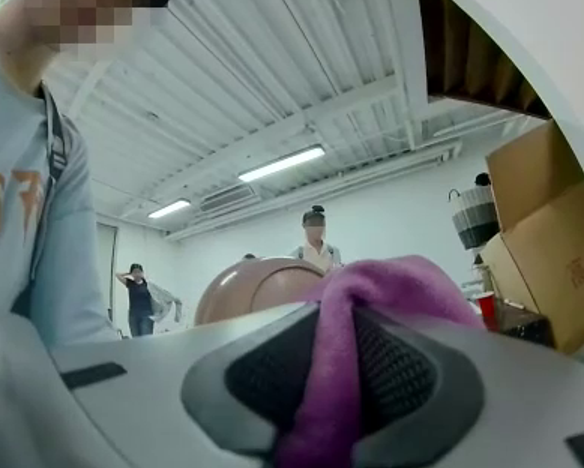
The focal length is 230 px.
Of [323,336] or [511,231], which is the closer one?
[323,336]

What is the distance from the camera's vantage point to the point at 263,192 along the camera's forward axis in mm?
3870

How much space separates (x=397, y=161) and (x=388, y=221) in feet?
3.009

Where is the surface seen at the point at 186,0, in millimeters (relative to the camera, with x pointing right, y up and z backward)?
(-842, 1563, -1060)

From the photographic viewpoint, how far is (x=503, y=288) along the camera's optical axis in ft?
2.327

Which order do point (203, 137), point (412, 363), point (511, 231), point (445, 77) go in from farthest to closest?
point (203, 137) → point (445, 77) → point (511, 231) → point (412, 363)

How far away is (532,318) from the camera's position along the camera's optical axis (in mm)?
442

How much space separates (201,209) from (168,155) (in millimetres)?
1398

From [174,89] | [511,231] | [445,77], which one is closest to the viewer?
[511,231]

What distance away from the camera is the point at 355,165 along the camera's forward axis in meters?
3.505

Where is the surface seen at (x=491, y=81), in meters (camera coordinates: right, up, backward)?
(1.849, 1.385, -1.303)

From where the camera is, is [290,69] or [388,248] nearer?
[290,69]

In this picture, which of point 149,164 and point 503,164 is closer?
point 503,164

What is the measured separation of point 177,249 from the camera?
5.229 metres

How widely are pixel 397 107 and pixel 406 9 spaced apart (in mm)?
1344

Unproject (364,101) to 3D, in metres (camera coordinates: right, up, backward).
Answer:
(0.689, 1.315, -1.919)

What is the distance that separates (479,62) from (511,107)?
58.7 cm

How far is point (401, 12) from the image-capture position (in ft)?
3.143

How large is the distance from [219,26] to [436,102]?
217.6 cm

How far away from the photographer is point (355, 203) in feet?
11.630

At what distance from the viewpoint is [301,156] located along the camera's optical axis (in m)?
2.524

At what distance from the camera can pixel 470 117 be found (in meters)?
2.017

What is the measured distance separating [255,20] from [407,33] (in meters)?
1.165
